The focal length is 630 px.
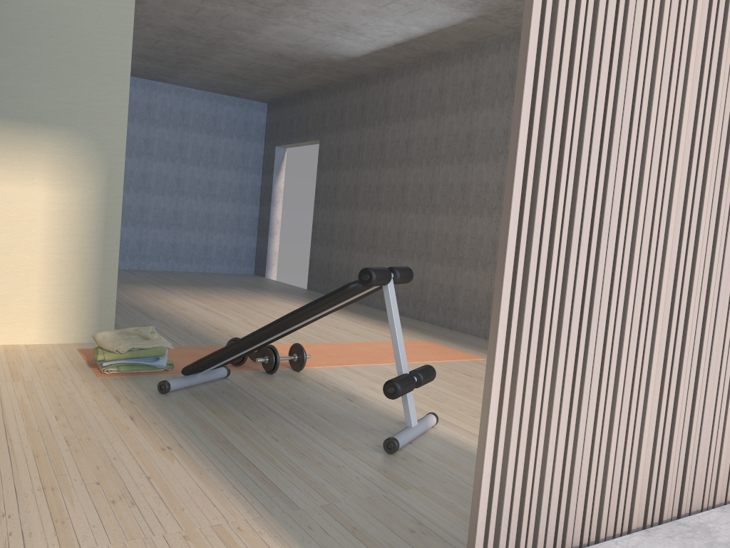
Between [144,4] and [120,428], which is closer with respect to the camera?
[120,428]

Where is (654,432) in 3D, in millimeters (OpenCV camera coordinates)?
(708, 388, 1545)

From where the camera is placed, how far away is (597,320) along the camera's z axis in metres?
1.35

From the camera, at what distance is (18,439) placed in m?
2.39

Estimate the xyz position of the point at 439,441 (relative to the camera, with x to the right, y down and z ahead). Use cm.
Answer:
(33, 74, 281)

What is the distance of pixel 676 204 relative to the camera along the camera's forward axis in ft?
4.79

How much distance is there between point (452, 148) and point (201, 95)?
16.2ft

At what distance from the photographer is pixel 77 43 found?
154 inches

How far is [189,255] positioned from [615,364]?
29.5 feet

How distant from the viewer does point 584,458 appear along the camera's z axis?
139cm

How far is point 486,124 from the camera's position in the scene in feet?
19.3

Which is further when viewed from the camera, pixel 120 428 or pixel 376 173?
pixel 376 173

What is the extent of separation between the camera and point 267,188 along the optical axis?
10041 mm

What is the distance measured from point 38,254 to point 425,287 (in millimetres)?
3757

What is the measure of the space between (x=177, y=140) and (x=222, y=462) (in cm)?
795

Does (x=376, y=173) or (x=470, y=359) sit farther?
(x=376, y=173)

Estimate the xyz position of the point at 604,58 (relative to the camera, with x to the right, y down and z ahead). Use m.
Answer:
(0.49, -0.44, 1.28)

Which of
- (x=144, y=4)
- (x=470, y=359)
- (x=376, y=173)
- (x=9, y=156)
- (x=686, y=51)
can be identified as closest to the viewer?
(x=686, y=51)

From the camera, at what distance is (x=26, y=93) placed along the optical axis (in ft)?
12.5

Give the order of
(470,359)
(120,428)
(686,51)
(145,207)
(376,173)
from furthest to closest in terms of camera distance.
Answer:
(145,207)
(376,173)
(470,359)
(120,428)
(686,51)

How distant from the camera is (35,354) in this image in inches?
146

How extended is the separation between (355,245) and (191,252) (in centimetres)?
326

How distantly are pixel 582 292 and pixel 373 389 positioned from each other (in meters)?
2.40
